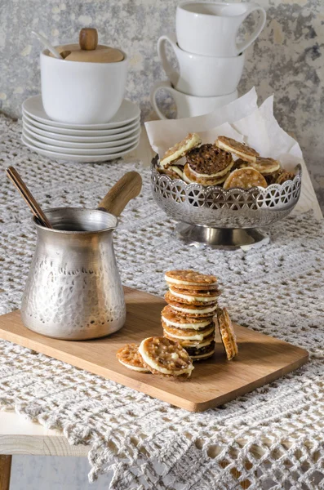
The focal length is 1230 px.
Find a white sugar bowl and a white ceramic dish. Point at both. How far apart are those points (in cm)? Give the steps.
White sugar bowl: at (83, 81), depth ≈ 160.6 cm
White ceramic dish: at (81, 131), depth ≈ 164.0 cm
Offset across the image ≈ 6.2 cm
Depth offset = 164.0 - 160.6 = 3.4 cm
Straight-line distance = √(offset across the image² + depth offset²) = √(6.2² + 3.4²) = 7.1 cm
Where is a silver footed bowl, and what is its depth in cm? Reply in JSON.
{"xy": [224, 202], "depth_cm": 135.1}
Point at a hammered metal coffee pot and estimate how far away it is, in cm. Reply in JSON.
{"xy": [78, 269], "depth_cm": 113.4}
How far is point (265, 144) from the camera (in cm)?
146.4
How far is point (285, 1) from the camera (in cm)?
184.7
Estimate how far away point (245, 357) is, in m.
1.137
